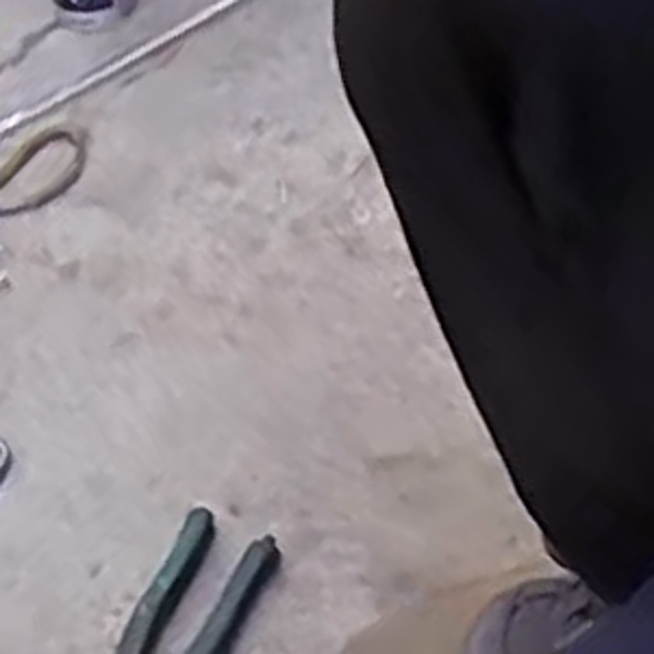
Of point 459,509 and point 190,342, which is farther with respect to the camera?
point 190,342

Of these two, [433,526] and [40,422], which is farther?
[40,422]

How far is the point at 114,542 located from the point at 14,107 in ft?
1.228

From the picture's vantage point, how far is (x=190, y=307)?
851 millimetres

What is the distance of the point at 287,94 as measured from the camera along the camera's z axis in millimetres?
978

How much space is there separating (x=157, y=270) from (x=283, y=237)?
0.277 ft

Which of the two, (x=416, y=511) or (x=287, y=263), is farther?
(x=287, y=263)

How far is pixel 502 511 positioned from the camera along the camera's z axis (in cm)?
72.7

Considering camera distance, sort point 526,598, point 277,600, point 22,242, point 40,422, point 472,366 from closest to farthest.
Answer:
point 472,366 → point 526,598 → point 277,600 → point 40,422 → point 22,242

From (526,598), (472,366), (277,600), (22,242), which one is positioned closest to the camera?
(472,366)

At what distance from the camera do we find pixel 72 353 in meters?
0.837

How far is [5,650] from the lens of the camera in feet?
2.295

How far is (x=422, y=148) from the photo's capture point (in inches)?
14.07

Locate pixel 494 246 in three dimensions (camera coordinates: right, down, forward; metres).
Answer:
(0.043, -0.021, 0.354)

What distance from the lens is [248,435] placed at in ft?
2.570

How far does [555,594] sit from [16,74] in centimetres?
59.1

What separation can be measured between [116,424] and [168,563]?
11.2cm

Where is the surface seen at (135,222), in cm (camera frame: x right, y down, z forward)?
(-12.4, -6.8, 90.2)

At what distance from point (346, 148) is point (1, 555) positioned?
363 mm

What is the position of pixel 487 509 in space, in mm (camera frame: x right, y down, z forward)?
(84, 95, 731)

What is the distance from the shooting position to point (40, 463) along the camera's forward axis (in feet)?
2.554

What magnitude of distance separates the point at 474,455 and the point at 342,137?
28.4 centimetres

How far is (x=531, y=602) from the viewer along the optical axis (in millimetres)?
630
